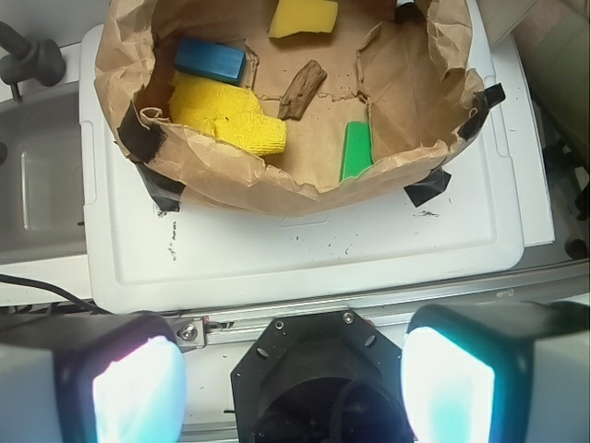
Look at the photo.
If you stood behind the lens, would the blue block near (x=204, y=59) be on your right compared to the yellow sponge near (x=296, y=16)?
no
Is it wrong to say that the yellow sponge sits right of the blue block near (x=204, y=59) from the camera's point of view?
no
